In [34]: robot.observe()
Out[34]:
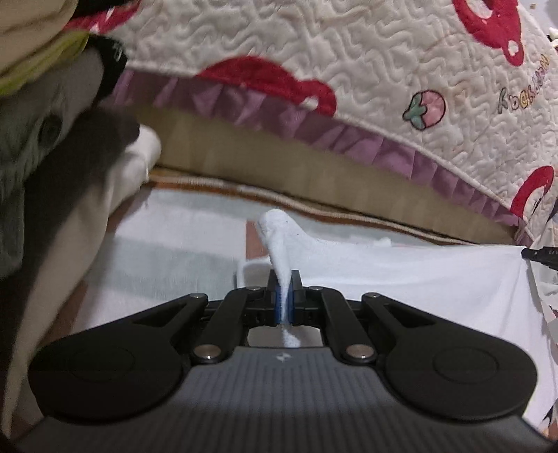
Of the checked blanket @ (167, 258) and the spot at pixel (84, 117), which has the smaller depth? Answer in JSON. {"value": "spot at pixel (84, 117)"}
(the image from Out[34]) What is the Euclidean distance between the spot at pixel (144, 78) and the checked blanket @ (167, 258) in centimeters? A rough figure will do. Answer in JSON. {"value_cm": 21}
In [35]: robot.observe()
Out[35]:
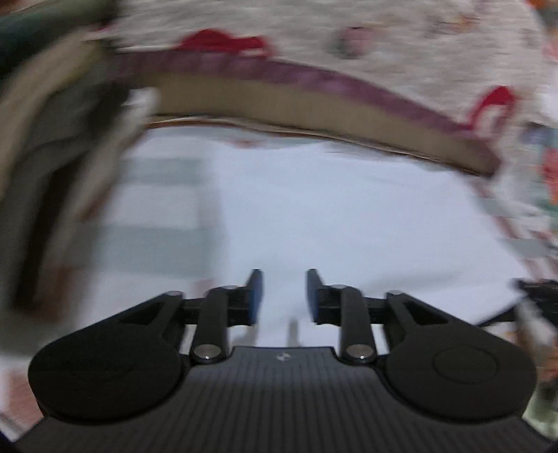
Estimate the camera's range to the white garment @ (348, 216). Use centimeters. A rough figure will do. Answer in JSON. {"value_cm": 33}
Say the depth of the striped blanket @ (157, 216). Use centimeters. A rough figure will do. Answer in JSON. {"value_cm": 28}
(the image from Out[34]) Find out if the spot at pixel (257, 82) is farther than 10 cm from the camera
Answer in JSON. {"value": true}
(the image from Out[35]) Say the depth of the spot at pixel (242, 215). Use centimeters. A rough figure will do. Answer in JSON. {"value_cm": 30}
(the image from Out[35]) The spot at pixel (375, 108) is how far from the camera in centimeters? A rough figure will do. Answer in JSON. {"value_cm": 48}
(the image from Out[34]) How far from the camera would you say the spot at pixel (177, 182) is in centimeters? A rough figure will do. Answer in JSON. {"value_cm": 32}
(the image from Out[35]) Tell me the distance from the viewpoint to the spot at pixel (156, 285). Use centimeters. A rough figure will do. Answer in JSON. {"value_cm": 23}
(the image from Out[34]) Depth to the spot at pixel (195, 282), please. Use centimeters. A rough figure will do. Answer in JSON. {"value_cm": 21}
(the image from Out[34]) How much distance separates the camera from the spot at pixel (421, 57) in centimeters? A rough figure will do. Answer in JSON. {"value_cm": 27}
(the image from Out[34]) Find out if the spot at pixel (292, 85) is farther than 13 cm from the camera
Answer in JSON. {"value": true}
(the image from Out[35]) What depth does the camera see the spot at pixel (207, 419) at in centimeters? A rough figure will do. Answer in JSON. {"value_cm": 4}
